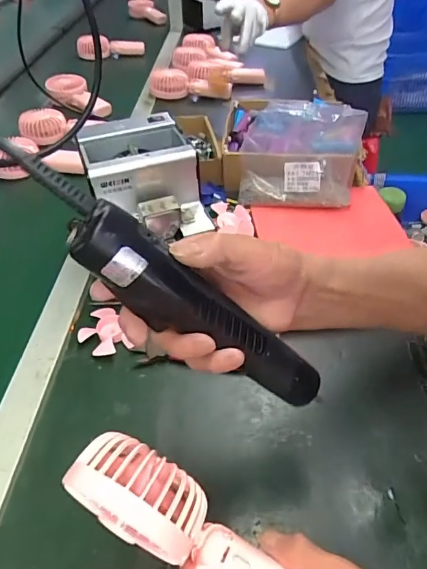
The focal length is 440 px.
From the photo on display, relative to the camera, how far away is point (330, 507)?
14.18 inches

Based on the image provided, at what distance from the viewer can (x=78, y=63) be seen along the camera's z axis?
1.12 metres

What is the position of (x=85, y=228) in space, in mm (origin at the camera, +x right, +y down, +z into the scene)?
(-71, -31, 242)

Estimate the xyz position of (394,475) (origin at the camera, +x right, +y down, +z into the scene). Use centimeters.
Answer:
(15.7, 16.5, 37.5)

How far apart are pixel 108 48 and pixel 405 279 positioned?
1063 mm

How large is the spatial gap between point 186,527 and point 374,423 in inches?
9.12

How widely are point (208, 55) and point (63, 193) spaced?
92.3 cm

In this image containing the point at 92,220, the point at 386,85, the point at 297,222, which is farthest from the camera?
the point at 386,85

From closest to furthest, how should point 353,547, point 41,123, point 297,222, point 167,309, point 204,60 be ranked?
point 167,309 < point 353,547 < point 297,222 < point 41,123 < point 204,60

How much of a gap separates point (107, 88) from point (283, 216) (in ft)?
2.83

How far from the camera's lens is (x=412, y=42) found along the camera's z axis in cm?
203.3

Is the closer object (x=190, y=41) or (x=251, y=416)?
(x=251, y=416)

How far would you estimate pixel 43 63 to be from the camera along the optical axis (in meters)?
1.08

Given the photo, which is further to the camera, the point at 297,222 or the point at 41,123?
the point at 41,123

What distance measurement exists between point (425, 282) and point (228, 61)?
82.3 cm

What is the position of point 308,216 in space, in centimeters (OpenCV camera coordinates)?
(13.9, -10.0, 63.8)

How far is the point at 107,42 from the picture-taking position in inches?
43.57

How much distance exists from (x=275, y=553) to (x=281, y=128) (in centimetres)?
58.0

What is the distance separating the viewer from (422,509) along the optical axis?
1.162 feet

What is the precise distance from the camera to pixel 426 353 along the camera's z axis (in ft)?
1.49

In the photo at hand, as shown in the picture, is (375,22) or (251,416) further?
(375,22)

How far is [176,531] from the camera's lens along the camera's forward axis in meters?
0.25

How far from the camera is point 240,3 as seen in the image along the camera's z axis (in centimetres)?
69.4
